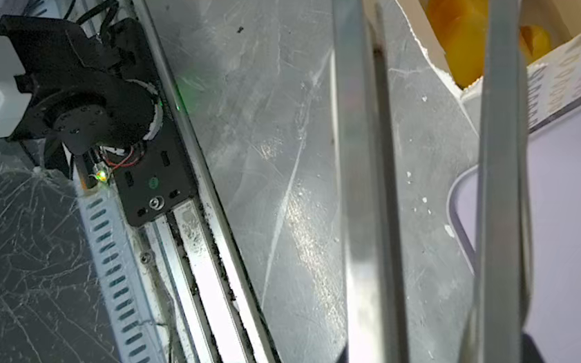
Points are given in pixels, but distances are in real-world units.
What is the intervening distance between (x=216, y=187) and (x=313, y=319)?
0.510ft

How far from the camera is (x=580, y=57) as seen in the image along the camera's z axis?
0.206 m

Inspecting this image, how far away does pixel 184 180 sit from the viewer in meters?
0.521

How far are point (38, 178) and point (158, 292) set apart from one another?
177 mm

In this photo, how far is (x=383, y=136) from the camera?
3.03 inches

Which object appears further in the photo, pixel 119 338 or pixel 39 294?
pixel 39 294

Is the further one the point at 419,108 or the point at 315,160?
the point at 315,160

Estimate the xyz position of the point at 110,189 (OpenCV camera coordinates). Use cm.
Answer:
(-17.0, 0.1, 55.6)

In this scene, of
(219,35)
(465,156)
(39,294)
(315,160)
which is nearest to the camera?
(465,156)

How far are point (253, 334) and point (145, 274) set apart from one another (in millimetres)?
122

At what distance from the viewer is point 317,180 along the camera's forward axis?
1.572 feet

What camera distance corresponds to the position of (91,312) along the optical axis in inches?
21.82

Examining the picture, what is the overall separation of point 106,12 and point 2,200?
0.208 meters

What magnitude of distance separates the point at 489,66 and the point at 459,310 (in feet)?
1.274

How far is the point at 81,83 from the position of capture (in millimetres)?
415

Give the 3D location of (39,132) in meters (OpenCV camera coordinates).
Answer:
(-0.184, -0.042, 0.436)

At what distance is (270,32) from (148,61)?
134mm

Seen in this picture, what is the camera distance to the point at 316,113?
48.3 centimetres

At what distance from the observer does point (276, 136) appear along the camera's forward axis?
0.498 meters

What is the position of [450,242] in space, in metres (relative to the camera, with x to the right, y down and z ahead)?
(0.147, 0.054, 0.425)

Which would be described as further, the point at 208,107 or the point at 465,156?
the point at 208,107

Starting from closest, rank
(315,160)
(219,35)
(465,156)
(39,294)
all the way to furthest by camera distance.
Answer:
(465,156)
(315,160)
(219,35)
(39,294)

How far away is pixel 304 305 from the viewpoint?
0.479m
